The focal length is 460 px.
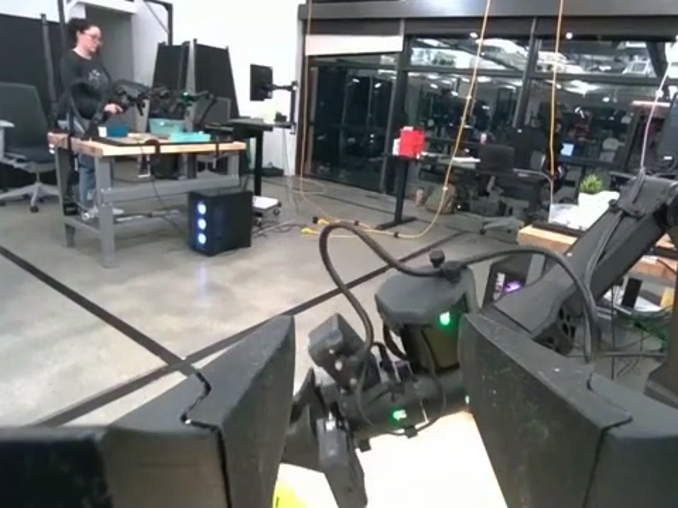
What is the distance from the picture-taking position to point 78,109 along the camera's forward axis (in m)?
3.256

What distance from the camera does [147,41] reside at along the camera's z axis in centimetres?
486.1

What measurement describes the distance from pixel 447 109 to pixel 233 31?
8.442 ft

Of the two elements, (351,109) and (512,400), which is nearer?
(512,400)

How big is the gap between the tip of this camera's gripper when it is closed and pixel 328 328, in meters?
0.273

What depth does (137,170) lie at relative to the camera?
349.8 cm

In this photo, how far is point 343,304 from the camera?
3056 mm

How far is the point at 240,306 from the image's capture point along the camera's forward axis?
2886mm

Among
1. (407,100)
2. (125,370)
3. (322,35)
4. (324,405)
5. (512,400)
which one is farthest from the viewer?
(322,35)

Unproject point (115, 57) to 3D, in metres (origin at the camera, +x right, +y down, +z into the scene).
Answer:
(-2.370, -2.087, 4.852)

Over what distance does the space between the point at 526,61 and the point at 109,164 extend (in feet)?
13.130

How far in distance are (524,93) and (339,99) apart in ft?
7.390

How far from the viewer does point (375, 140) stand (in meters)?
5.690

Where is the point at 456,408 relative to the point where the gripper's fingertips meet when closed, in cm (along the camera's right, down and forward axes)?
(8.7, 10.9, 26.9)

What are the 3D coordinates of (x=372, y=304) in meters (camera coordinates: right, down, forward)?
(0.226, 0.340, 3.093)

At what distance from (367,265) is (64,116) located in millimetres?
2516

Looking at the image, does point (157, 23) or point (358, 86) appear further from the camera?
point (358, 86)

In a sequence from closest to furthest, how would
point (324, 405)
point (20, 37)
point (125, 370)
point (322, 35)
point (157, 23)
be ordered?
point (324, 405), point (125, 370), point (20, 37), point (157, 23), point (322, 35)

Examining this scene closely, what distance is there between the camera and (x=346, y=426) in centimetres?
36.8

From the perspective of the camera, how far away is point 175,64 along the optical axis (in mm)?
4070

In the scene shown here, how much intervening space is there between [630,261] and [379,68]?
5.528 m

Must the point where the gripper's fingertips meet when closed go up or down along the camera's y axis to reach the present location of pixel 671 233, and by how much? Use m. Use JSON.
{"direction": "up", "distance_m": 0.042}

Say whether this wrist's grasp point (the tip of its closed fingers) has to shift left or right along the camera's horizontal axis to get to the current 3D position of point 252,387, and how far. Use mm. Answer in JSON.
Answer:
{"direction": "left", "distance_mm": 24}

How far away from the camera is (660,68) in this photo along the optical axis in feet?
13.334

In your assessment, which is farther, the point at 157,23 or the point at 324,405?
the point at 157,23

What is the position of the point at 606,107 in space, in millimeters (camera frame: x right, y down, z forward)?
(2542, -1387, 4295)

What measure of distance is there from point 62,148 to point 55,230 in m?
0.965
